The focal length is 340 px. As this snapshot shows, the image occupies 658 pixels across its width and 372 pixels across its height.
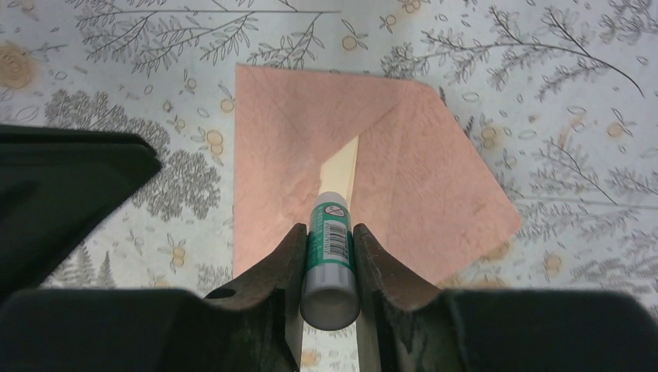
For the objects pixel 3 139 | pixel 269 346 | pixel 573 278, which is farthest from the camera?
pixel 573 278

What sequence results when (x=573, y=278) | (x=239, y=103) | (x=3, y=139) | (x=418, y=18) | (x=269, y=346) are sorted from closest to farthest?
(x=269, y=346), (x=3, y=139), (x=418, y=18), (x=239, y=103), (x=573, y=278)

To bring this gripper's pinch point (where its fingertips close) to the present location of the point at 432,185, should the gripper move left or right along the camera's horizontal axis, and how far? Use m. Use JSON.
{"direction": "right", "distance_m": 0.068}

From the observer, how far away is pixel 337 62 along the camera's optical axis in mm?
209

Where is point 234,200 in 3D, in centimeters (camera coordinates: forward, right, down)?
(24.0, -7.0, 0.7)

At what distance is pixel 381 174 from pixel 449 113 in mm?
58

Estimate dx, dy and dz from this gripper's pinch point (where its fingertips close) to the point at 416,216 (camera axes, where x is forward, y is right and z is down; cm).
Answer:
(8.4, 5.9, 0.0)

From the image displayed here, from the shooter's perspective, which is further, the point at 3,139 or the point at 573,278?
the point at 573,278

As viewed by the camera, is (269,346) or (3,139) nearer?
(269,346)

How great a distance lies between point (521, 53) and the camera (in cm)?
20.2

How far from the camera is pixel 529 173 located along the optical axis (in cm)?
22.3

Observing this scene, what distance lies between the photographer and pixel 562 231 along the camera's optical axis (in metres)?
0.234

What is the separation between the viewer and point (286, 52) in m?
0.209

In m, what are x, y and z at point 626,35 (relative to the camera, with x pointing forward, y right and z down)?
(0.195, 0.173, -0.091)

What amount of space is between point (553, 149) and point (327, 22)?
0.167 meters

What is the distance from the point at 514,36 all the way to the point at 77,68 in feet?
0.914

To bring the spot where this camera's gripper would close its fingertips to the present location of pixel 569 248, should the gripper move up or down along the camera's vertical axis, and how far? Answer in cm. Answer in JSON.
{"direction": "down", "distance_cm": 2.4}

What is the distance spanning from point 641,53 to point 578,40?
3.8 centimetres

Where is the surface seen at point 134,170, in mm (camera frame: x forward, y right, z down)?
(117, -69, -7)

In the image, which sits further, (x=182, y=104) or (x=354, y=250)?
(x=182, y=104)

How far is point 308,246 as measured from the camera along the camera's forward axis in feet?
0.426

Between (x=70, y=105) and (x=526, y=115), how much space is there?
30.3 centimetres

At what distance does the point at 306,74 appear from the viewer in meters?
0.211

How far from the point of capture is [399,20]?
0.656 feet

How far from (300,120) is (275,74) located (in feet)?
0.108

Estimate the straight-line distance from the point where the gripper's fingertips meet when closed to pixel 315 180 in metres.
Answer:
0.086

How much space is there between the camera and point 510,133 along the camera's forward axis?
216 millimetres
